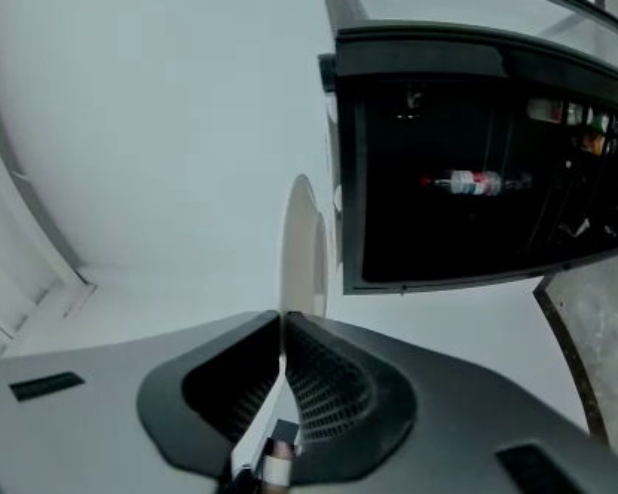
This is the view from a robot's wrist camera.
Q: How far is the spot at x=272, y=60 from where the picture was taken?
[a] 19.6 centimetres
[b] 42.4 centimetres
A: [b] 42.4 centimetres
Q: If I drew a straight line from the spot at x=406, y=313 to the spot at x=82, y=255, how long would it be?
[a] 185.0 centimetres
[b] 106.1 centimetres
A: [a] 185.0 centimetres
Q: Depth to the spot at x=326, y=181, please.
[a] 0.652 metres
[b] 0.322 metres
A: [a] 0.652 metres
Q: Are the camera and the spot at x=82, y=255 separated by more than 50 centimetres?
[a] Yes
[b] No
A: [a] Yes
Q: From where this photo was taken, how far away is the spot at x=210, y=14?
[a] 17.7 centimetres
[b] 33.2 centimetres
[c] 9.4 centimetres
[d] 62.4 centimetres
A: [b] 33.2 centimetres
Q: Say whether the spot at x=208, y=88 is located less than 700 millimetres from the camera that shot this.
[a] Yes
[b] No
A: [a] Yes
